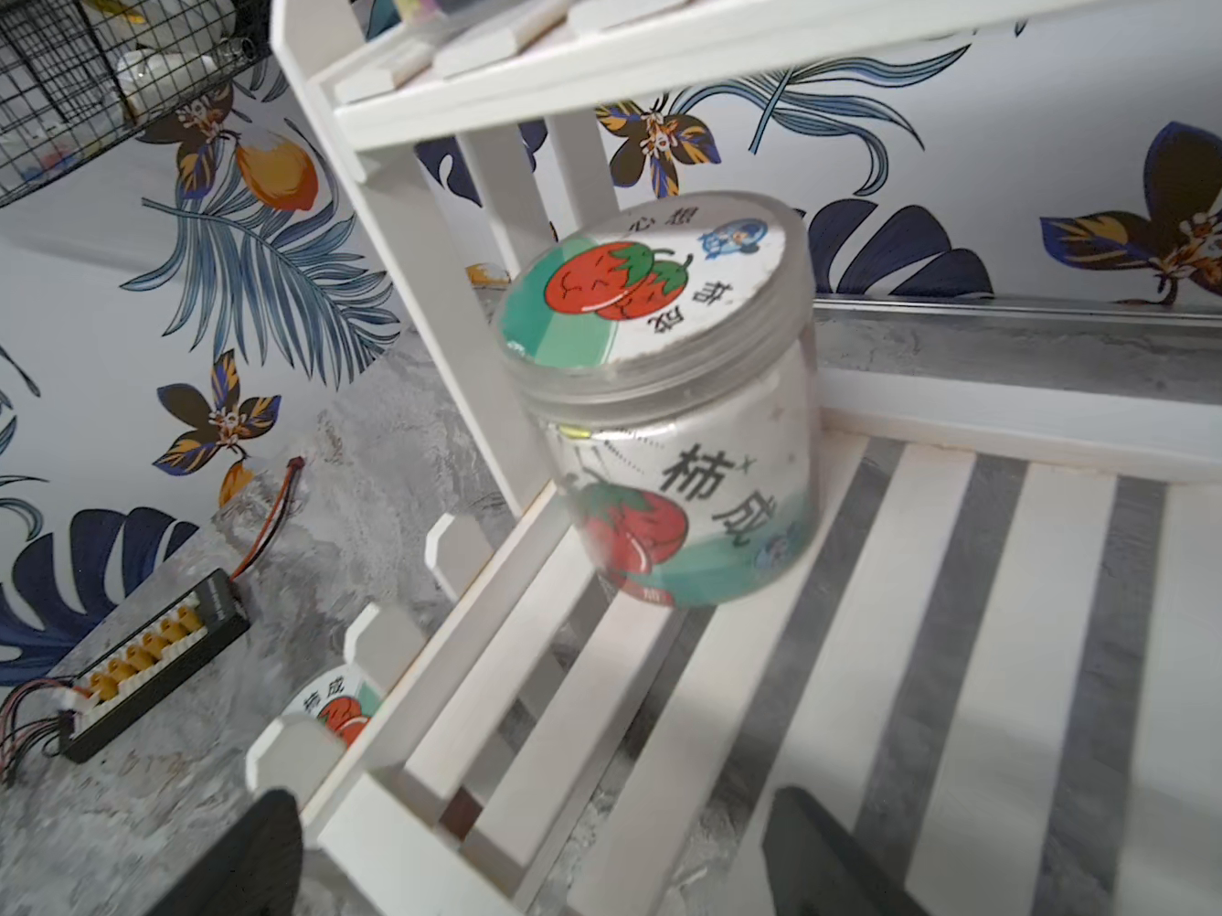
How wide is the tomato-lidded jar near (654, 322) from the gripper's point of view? about 6.9cm
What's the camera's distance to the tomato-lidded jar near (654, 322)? about 14.4cm
